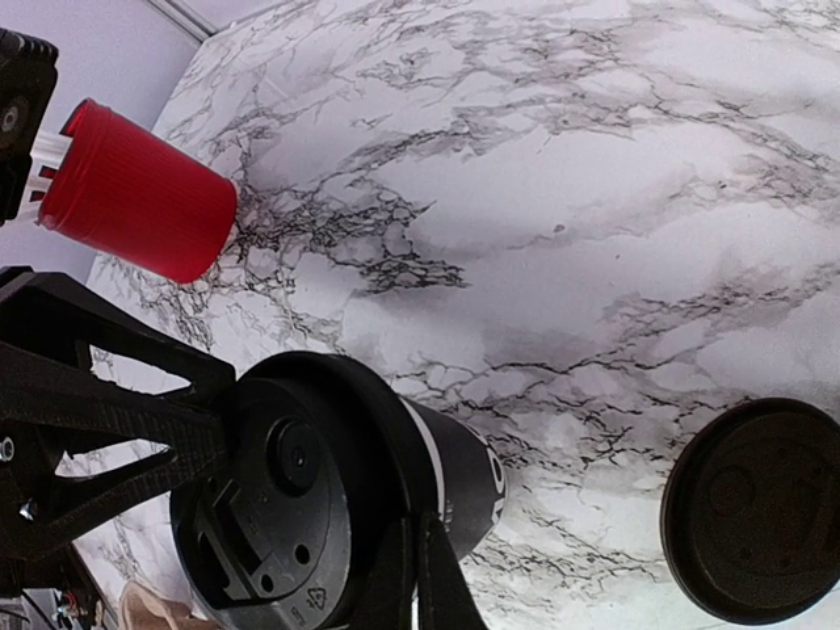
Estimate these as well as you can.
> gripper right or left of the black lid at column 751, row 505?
left
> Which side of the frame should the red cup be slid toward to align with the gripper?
right
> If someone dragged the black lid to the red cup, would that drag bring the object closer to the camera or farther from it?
farther
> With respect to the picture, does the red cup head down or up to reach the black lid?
down
